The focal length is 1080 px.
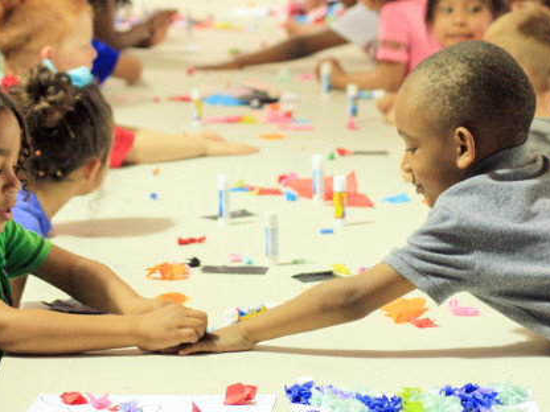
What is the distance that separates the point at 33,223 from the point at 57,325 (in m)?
0.64

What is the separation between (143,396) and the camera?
1.52 meters

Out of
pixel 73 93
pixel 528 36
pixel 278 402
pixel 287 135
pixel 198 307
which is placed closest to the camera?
pixel 278 402

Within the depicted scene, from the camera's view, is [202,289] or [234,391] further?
[202,289]

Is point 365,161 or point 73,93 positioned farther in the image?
point 365,161

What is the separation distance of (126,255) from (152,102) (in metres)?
1.80

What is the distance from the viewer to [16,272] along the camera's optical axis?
198cm

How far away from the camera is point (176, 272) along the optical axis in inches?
82.0

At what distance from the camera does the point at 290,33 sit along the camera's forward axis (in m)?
5.42

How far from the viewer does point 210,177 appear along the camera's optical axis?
9.42 ft

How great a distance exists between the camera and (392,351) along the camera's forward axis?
1.68 meters

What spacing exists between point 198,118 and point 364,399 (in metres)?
2.17

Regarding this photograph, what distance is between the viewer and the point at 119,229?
7.95 feet

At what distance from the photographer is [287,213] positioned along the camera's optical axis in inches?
98.4

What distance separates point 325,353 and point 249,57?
10.0 feet

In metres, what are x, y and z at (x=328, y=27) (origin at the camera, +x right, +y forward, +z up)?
(0.24, 4.86, 0.81)

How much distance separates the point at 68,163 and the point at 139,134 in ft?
2.52

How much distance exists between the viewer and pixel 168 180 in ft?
9.43

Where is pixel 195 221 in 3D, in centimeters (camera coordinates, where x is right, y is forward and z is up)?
(-18, 246, -3)

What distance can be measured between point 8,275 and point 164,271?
11.8 inches

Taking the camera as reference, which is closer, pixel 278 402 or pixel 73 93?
pixel 278 402

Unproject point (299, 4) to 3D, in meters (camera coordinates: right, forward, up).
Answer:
(0.14, 6.16, 1.16)

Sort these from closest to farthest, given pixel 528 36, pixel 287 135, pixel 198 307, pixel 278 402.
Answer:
1. pixel 278 402
2. pixel 198 307
3. pixel 528 36
4. pixel 287 135
